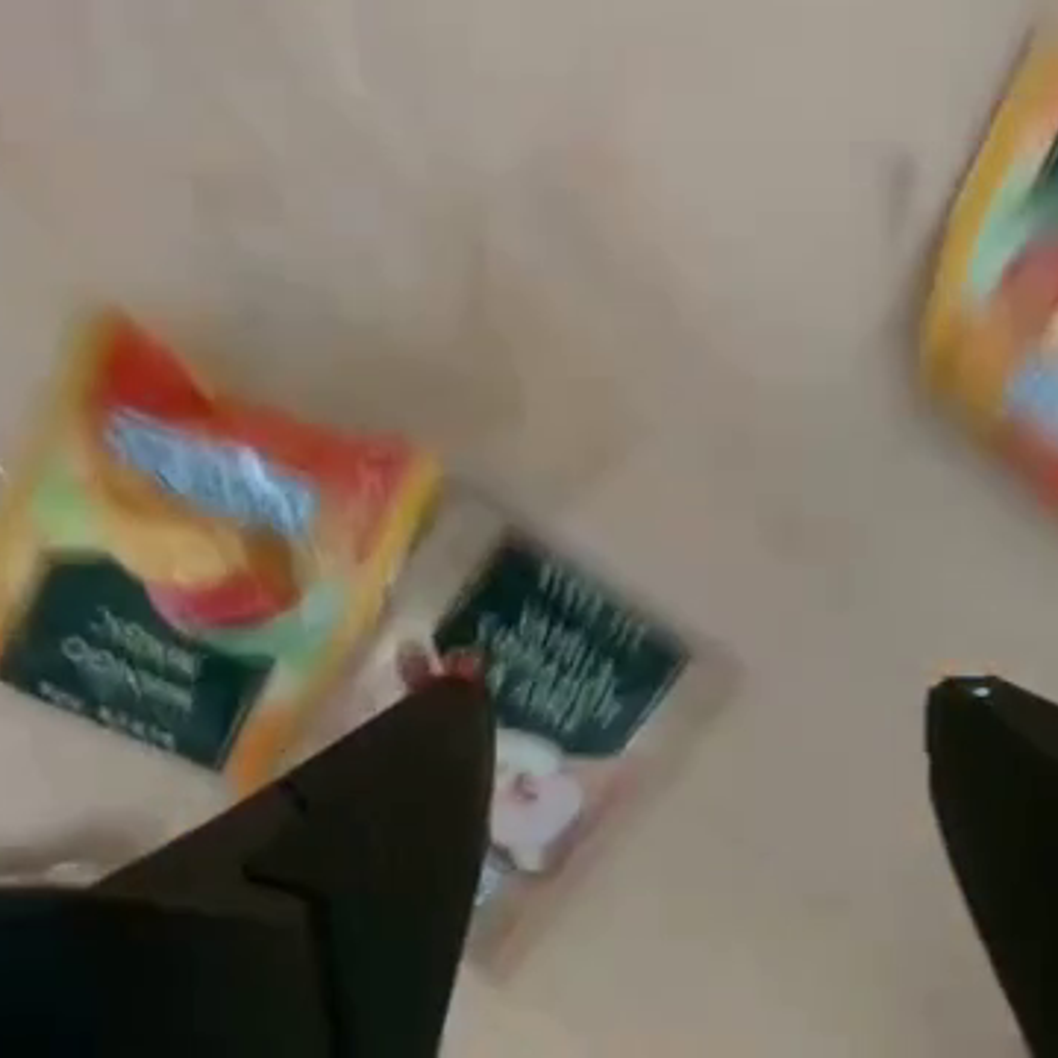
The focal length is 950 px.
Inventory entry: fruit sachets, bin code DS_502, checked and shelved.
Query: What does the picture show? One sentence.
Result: A blurry view of a few colourful packets on a beige surface, with two dark gripper jaws in the foreground.
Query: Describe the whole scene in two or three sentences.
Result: Small packets with dark green labels and pictures of fruit lie on a plain beige surface. One is at the left, a paler one is next to it, and another is cut off at the right edge. Two dark, pointed gripper jaws reach in from the bottom, and the image is blurred.
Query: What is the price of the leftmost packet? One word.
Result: Unknown
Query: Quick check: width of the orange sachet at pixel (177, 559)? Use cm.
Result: about 6.7cm
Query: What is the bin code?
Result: DS_502
